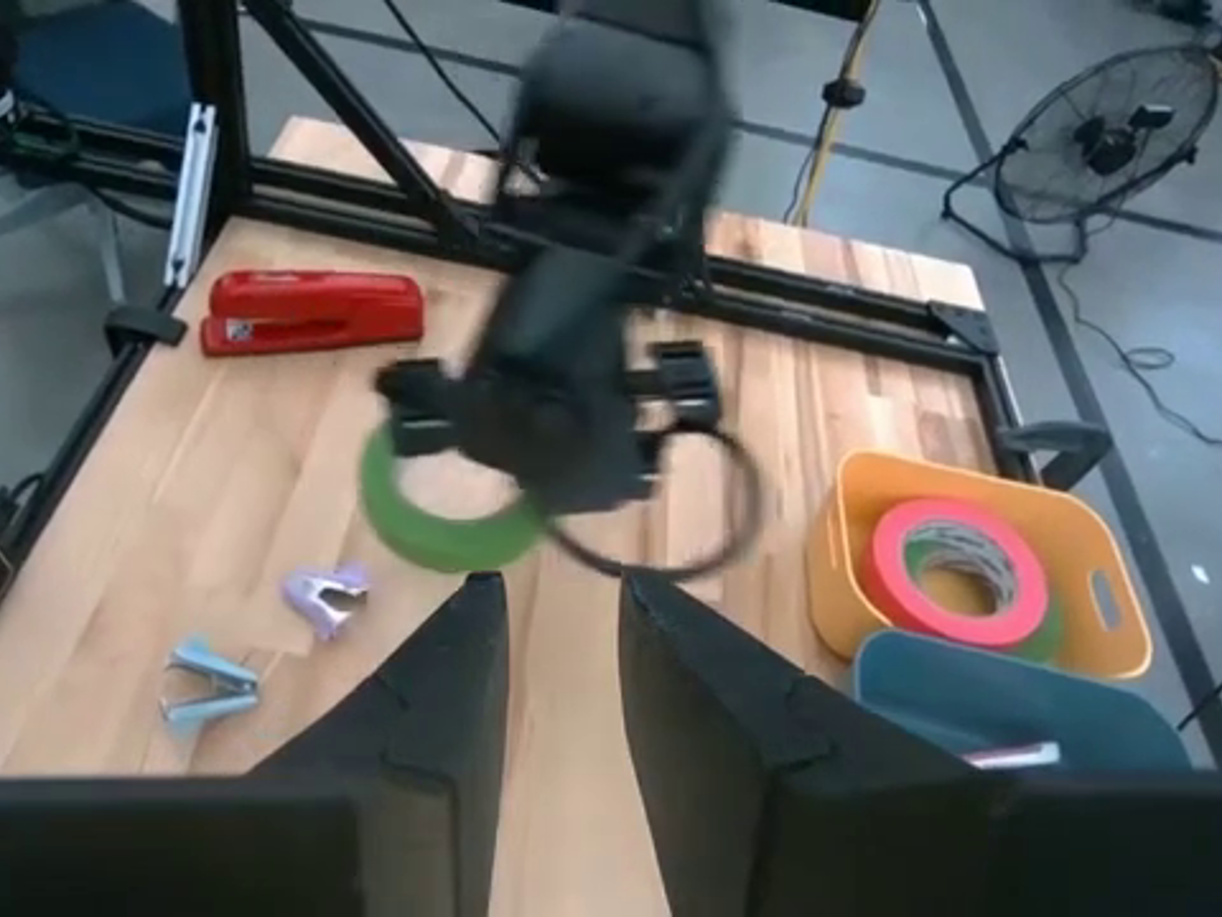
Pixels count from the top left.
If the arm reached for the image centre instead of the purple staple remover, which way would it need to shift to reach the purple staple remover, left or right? Left
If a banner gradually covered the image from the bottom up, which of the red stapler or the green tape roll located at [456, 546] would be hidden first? The green tape roll
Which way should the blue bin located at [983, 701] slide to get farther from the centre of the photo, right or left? Right
